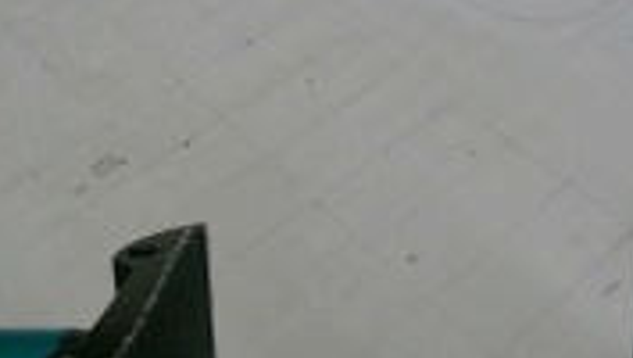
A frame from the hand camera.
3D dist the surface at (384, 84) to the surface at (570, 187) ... 58 mm
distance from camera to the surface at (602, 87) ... 206 mm
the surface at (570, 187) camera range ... 185 mm
